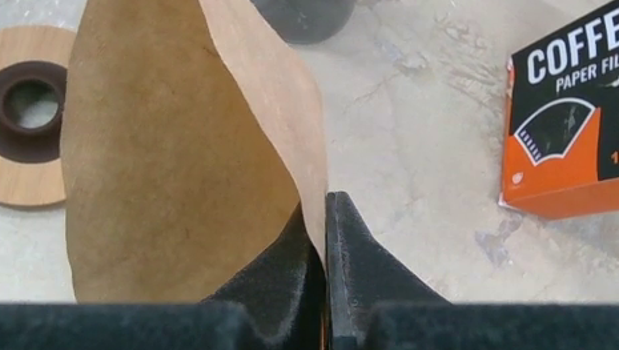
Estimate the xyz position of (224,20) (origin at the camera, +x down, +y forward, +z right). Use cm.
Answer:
(-2.8, 10.5, -1.6)

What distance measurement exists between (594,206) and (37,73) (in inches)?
15.33

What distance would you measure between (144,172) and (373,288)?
0.065 m

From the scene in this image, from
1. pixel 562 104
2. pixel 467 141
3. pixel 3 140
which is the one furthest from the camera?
pixel 467 141

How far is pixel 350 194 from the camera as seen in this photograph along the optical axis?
0.427 metres

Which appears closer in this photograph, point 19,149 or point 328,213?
point 328,213

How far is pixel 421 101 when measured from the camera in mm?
460

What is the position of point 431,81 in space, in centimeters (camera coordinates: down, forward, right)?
(-7.6, 46.6, 10.0)

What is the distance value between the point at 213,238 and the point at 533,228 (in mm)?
388

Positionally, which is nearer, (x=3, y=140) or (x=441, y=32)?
(x=3, y=140)

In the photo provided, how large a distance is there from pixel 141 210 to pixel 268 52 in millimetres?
48

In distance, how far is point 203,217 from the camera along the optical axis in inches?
5.11

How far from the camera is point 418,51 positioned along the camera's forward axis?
0.469m

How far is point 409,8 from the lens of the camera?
1.565 ft

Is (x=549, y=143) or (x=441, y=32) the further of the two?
(x=441, y=32)

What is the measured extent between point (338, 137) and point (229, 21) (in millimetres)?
330

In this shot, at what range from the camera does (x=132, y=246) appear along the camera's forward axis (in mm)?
137

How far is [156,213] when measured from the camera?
0.132 meters

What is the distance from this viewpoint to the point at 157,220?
13.3cm

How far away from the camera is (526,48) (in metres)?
0.468

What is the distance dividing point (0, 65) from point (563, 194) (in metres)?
0.386

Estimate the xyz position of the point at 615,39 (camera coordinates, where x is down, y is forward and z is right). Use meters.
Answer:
(-0.094, 0.387, 0.212)

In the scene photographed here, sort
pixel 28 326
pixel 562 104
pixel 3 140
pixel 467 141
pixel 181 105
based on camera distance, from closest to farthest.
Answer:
pixel 28 326, pixel 181 105, pixel 3 140, pixel 562 104, pixel 467 141
